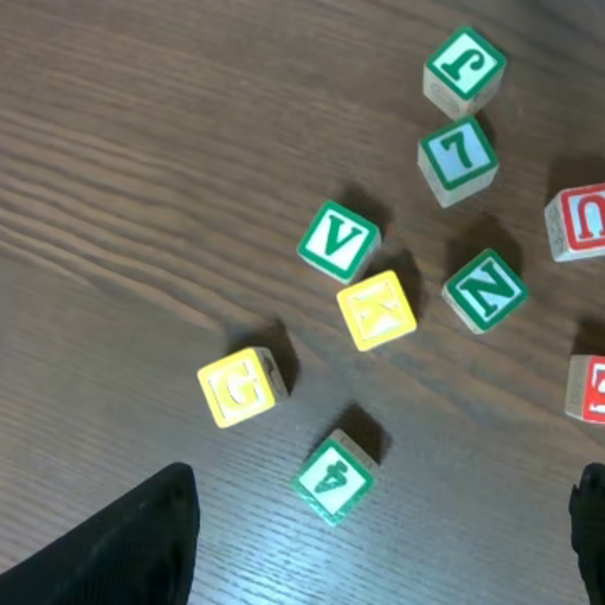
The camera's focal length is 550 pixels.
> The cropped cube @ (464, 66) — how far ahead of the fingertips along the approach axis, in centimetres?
Approx. 22 centimetres.
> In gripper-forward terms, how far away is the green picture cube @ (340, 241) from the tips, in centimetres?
Roughly 18 centimetres.
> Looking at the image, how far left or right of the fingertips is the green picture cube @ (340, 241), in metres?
It's 0.02 metres left.
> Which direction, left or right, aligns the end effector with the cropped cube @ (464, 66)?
It's right for the cropped cube @ (464, 66).
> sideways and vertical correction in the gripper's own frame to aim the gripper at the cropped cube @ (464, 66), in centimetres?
Move the gripper 4 centimetres right and 6 centimetres up.
